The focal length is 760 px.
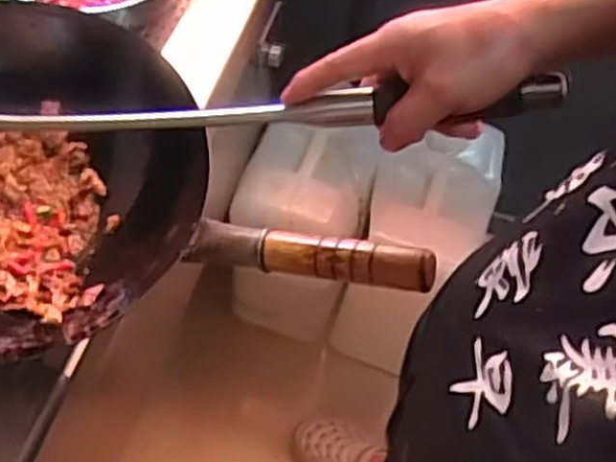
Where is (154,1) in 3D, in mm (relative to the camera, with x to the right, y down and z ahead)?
(-189, -284, 915)

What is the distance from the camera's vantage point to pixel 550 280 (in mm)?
329

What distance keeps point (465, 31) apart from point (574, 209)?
173mm

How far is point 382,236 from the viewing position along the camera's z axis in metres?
1.209

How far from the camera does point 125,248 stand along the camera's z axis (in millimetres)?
708

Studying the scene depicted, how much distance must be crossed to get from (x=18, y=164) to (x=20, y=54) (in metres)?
0.113

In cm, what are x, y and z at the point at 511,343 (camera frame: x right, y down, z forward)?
(8.3, 4.6, 33.5)

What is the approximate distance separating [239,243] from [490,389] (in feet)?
0.985

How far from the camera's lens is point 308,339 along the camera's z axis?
5.043ft

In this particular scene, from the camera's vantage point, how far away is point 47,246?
710 millimetres

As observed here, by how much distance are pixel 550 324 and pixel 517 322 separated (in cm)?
2.2

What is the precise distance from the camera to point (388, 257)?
0.553 m

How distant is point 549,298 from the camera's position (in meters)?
0.326

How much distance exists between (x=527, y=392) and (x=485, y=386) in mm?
34

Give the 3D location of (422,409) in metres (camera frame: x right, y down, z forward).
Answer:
(0.057, 0.091, 0.408)

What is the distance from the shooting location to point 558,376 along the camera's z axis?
297 mm

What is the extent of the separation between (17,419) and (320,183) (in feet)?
2.171

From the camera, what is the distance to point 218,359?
1.494m
